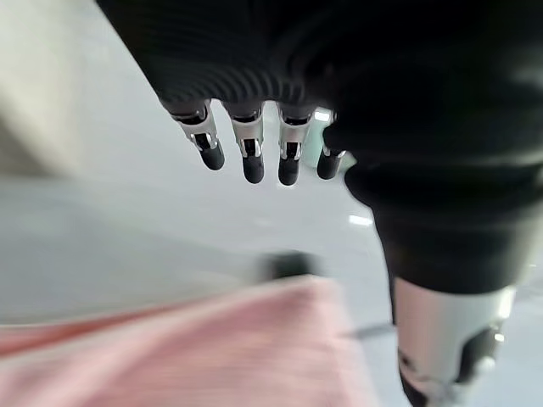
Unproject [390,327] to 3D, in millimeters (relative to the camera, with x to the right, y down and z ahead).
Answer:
(161, 155, 379)

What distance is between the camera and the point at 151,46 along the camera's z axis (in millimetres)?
71

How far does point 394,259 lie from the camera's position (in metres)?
0.074

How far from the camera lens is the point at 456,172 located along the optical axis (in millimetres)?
52

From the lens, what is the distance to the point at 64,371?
0.696ft

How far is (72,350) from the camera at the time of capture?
21.9 centimetres

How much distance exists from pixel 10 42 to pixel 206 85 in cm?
38.7

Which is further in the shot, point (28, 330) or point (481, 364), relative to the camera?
point (28, 330)

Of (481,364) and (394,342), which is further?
(394,342)

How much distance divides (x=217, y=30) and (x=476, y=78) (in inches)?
2.09

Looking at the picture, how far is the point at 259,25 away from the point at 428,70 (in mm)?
35

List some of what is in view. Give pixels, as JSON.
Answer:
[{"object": "towel", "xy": [196, 353]}]

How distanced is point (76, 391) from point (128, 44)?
26.1 centimetres

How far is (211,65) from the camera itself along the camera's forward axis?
0.074m

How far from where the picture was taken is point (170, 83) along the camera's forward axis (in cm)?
8.7

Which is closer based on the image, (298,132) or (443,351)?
(443,351)

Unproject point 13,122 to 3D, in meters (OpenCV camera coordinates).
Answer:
(-0.277, -0.101, 0.277)

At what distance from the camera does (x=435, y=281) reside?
0.063 meters
